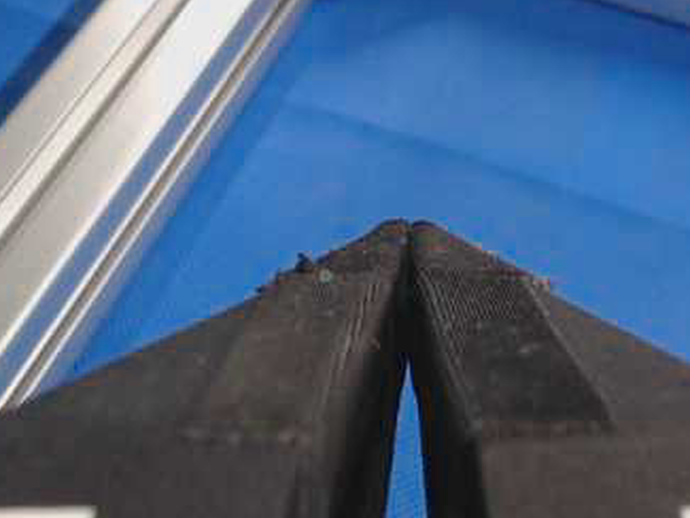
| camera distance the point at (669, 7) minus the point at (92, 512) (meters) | 0.244 |
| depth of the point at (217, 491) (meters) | 0.071 |
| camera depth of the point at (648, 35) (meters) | 0.318 |
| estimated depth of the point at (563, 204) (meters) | 0.284 |
